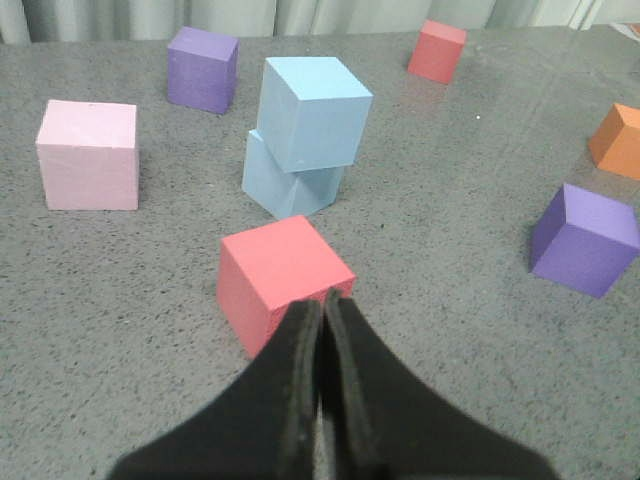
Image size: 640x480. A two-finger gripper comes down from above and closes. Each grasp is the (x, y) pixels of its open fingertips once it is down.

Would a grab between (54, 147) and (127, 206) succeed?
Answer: No

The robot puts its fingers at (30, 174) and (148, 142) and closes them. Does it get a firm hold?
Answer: Yes

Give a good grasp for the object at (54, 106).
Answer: [[32, 155], [152, 159]]

